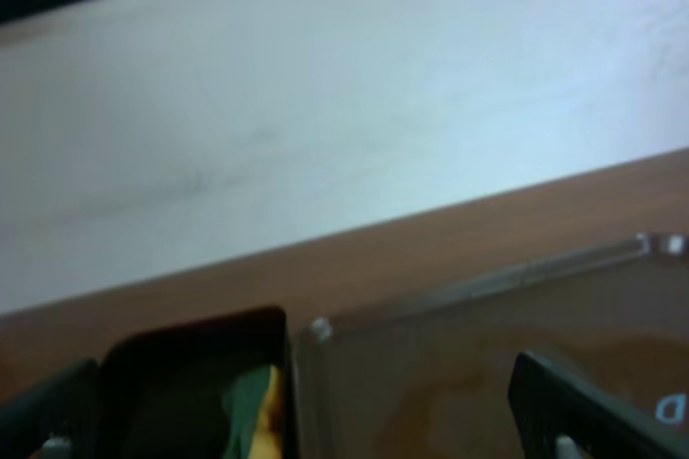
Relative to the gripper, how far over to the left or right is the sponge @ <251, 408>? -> left by 1.7 in
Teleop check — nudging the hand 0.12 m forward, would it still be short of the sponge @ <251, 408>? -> yes
